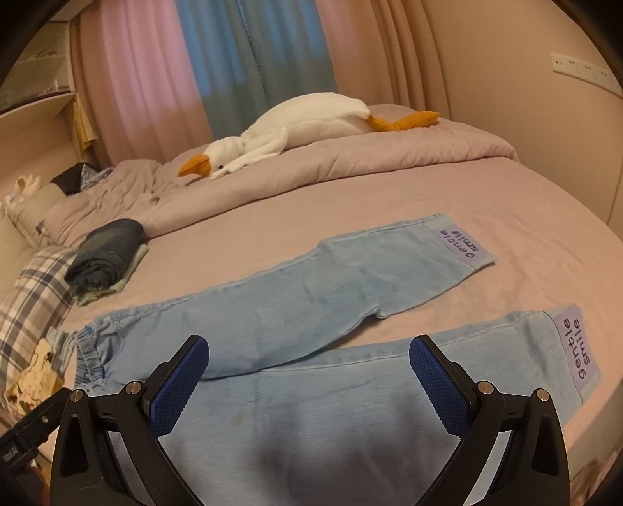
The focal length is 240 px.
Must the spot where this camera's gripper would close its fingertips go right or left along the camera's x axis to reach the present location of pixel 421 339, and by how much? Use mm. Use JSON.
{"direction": "right", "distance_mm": 49}

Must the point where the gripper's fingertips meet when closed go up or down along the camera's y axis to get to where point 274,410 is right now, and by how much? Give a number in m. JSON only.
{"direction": "down", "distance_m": 0.099}

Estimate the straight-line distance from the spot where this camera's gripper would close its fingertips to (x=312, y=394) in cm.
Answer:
11.2

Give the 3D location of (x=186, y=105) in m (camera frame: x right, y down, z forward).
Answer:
(-0.722, -0.940, 1.024)

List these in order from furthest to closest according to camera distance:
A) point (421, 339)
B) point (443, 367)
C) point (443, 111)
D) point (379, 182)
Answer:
point (443, 111) → point (379, 182) → point (421, 339) → point (443, 367)

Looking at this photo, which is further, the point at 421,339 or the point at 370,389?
the point at 370,389

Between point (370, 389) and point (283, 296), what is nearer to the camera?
point (370, 389)

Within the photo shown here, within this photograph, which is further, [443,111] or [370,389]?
[443,111]

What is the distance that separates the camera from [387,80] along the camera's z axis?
3.357ft

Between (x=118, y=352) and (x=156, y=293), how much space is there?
0.152 metres

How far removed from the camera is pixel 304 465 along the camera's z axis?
15.1 centimetres

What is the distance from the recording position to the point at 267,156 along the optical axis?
2.155 ft

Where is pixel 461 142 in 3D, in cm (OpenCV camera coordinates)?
(43.9, -36.3, 53.1)

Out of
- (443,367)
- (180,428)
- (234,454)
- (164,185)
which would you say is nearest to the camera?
(443,367)

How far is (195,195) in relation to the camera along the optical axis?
59.1cm

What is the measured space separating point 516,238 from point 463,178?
0.814 feet

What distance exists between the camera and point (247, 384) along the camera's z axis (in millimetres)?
223

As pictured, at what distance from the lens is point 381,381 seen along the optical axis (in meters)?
0.198

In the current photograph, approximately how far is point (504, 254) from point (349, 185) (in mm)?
378

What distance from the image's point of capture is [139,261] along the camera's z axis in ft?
1.744

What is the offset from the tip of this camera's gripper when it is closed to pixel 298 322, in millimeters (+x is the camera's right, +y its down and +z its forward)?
(-15, 28, 145)

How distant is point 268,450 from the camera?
0.165 m

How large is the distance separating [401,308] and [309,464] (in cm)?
19.3

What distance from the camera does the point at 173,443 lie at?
17.4 centimetres

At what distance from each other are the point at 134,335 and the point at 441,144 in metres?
0.822

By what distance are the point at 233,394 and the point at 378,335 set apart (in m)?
0.165

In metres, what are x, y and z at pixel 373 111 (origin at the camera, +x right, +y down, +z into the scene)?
(0.279, -0.688, 0.874)
